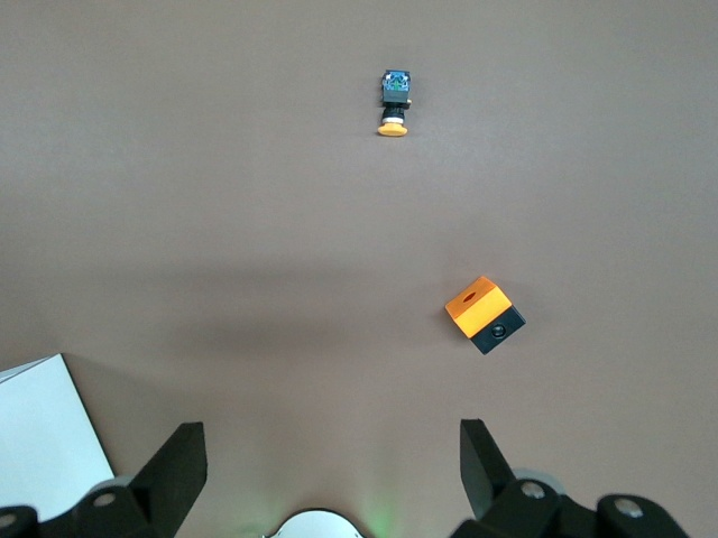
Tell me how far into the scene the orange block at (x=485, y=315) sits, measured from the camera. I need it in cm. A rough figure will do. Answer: 56 centimetres
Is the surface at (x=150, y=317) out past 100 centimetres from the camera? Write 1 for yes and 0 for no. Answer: 0
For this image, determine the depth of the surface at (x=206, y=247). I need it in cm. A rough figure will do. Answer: 63 centimetres
